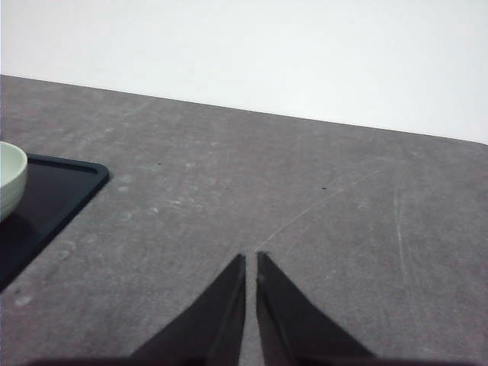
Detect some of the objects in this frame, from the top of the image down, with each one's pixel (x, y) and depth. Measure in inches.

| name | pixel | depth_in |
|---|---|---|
| white bowl | [13, 160] | 12.9 |
| black tray | [56, 189] | 15.0 |

